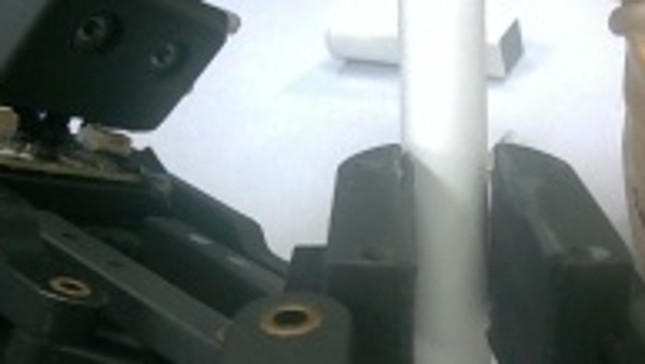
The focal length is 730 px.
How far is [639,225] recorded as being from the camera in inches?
6.84

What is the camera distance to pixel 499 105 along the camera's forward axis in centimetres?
27.9

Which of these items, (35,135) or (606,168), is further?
(606,168)

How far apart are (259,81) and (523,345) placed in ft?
0.962

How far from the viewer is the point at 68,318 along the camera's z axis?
0.349 feet

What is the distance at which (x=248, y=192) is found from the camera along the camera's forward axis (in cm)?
29.4

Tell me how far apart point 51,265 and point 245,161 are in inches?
7.73

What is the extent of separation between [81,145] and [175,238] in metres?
0.030

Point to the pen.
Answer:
[436, 65]

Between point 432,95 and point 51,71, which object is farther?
point 51,71

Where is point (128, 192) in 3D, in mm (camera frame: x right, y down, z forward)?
(-40, 2, 156)

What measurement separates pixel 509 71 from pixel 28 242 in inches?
8.65

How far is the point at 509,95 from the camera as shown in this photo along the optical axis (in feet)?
0.923

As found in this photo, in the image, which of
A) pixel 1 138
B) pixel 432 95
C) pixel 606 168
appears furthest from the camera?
pixel 606 168

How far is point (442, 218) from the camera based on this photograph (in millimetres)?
94

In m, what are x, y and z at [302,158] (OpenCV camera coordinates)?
(-0.007, -0.009, 0.299)

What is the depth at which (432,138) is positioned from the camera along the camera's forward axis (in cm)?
9.9

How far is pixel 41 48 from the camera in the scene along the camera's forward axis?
0.466ft
